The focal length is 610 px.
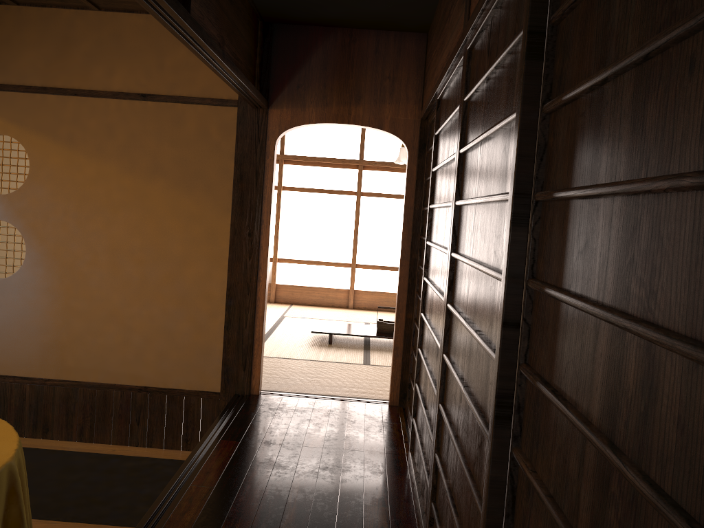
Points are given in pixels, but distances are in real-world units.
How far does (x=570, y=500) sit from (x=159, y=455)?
3.75m

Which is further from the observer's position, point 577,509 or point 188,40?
point 188,40

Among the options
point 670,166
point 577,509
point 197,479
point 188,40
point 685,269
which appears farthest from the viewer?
point 197,479

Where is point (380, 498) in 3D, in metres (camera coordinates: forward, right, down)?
(2.87, 0.13, 1.19)

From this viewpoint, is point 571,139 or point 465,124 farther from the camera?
point 465,124

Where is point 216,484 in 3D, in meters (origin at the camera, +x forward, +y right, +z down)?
(2.90, -0.64, 1.13)

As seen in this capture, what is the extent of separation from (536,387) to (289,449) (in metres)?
2.42

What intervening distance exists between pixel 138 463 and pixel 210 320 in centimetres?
105

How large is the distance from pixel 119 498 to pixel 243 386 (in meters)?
1.06

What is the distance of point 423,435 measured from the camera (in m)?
2.88

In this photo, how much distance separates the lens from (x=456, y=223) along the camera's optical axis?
2.28 metres

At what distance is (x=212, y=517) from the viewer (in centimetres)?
259

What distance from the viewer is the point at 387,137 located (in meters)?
12.7

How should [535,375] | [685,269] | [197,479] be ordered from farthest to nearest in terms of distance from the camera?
[197,479] > [535,375] > [685,269]

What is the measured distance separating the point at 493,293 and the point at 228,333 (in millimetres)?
3014

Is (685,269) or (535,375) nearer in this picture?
(685,269)

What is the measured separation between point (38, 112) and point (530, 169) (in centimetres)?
395

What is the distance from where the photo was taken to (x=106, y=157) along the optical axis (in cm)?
425

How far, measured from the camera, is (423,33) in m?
4.15

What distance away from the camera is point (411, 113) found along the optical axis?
4180mm

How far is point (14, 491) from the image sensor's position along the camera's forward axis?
2432 mm

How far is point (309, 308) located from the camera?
27.2 feet

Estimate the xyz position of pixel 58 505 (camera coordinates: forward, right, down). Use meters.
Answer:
(3.44, -1.66, 1.47)
